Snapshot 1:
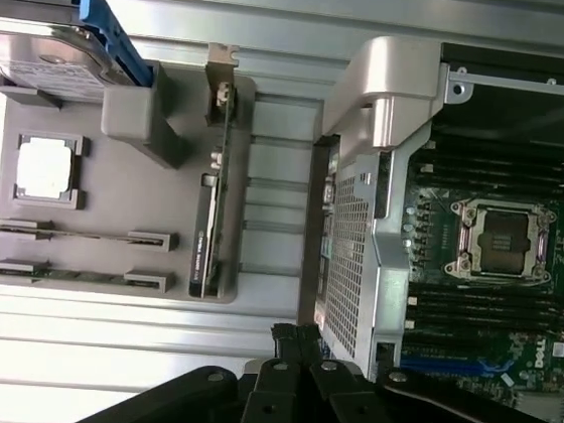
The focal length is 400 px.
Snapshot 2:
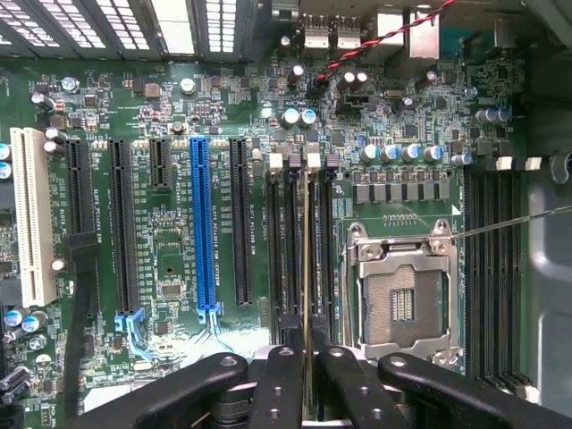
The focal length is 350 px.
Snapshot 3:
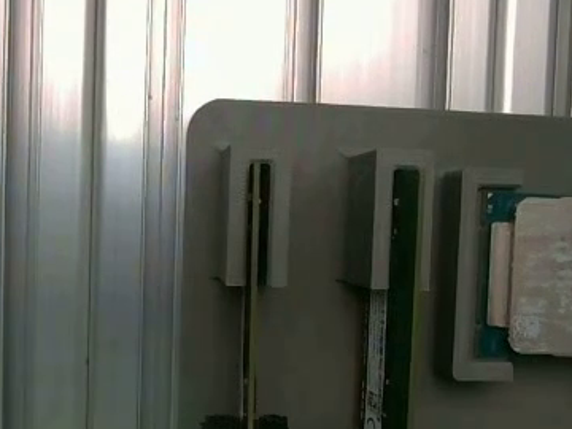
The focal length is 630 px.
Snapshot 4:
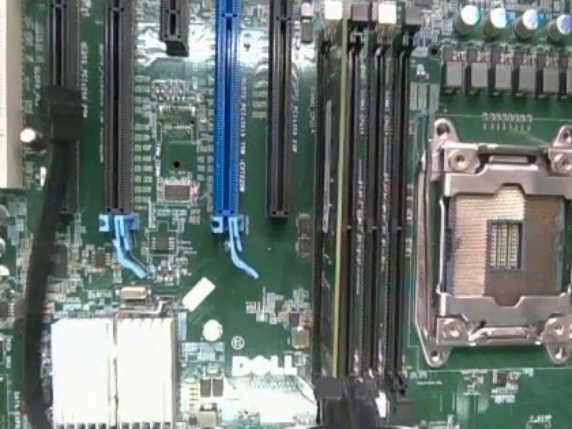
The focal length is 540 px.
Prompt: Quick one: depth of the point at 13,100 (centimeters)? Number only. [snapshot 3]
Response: 17.1

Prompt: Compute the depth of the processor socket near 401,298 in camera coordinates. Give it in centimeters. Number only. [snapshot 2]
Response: 21.6

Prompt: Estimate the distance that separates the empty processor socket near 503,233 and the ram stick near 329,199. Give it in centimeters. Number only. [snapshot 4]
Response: 7.6

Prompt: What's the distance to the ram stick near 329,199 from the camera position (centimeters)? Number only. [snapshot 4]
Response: 21.8

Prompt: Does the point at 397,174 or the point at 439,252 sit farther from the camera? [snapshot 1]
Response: point at 439,252

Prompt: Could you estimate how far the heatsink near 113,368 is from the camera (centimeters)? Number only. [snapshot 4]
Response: 20.8

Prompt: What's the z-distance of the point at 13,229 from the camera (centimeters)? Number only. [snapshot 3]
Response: 17.0

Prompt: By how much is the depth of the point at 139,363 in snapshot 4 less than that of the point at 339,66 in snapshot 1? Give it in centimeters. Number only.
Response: 16.7

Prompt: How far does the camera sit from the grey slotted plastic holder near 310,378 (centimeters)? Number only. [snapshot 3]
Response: 17.7

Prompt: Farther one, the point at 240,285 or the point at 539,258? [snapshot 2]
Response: point at 539,258

